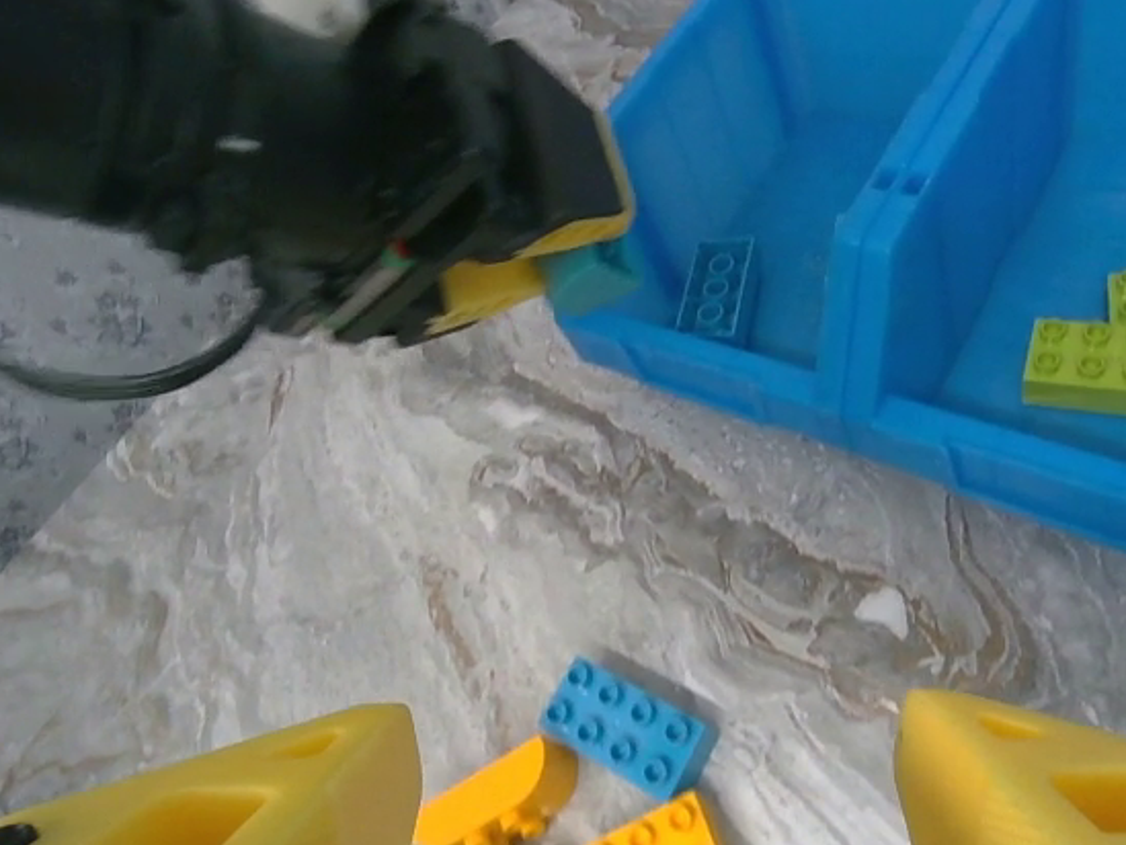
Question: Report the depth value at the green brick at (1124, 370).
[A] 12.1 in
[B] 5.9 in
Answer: A

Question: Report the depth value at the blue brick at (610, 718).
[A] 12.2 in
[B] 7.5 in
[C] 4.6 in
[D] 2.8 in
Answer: A

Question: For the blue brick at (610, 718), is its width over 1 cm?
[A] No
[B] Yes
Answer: B

